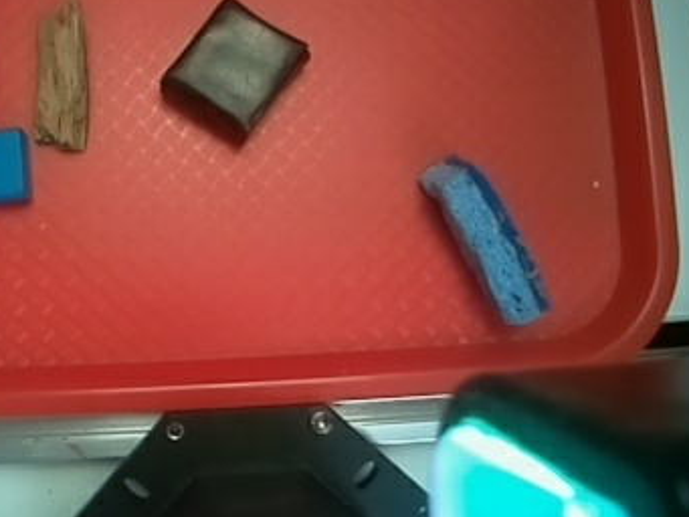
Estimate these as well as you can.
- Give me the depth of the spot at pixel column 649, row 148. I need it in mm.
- 309 millimeters or so.
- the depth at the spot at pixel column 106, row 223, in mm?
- Somewhere near 266 millimeters.
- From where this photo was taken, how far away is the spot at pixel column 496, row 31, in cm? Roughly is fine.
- Its depth is about 31 centimeters.
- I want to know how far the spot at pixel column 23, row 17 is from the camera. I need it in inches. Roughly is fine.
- 10 inches, roughly.
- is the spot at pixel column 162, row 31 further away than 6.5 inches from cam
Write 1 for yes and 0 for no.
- 1
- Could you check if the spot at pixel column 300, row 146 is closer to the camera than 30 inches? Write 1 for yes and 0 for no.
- 1
